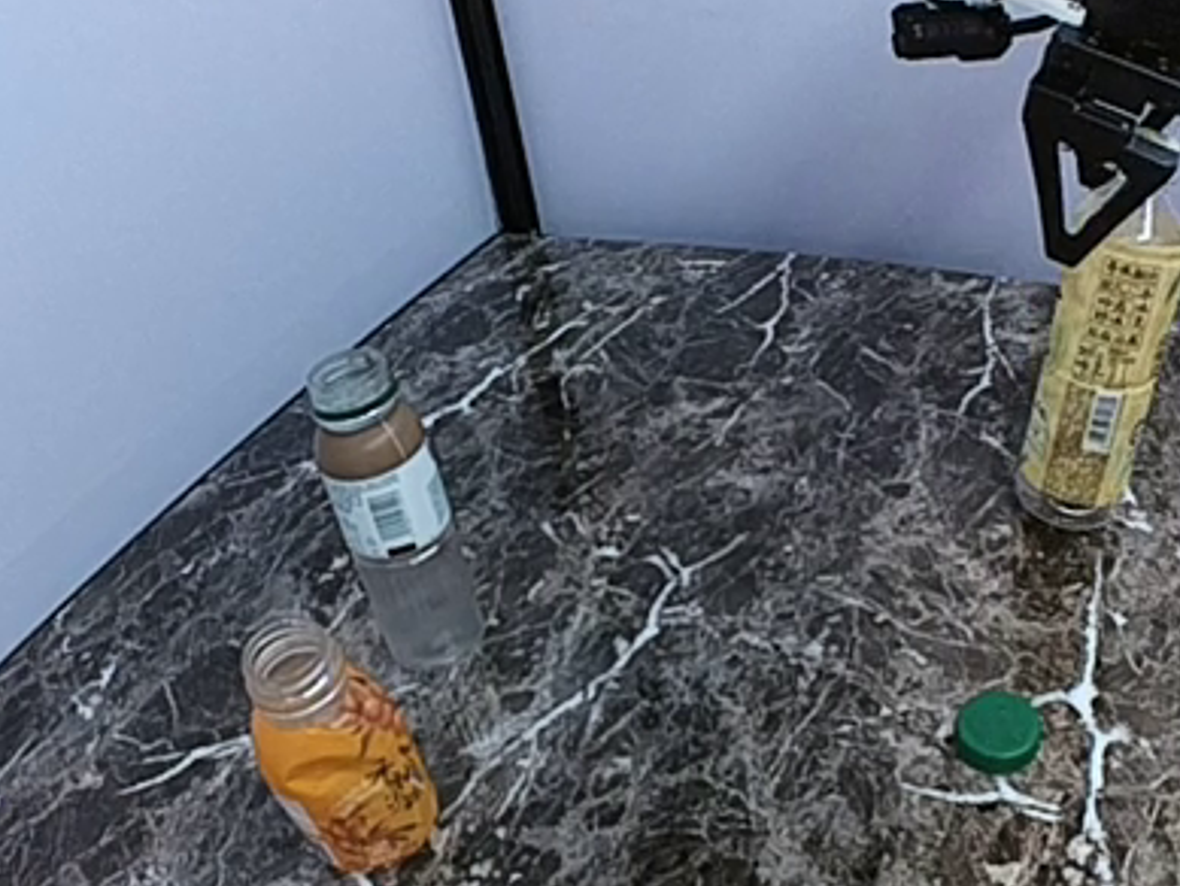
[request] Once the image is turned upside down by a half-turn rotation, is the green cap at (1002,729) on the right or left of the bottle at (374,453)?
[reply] left
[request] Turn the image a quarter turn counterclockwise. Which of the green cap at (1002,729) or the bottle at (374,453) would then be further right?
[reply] the green cap
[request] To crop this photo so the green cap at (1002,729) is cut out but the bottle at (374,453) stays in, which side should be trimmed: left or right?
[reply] right
